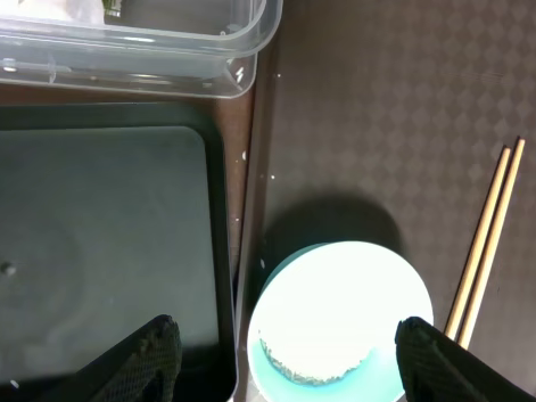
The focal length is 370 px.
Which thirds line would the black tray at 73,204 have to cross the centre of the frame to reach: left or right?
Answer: right
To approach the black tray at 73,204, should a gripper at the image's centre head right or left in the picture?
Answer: left
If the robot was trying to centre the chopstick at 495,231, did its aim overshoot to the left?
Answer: yes
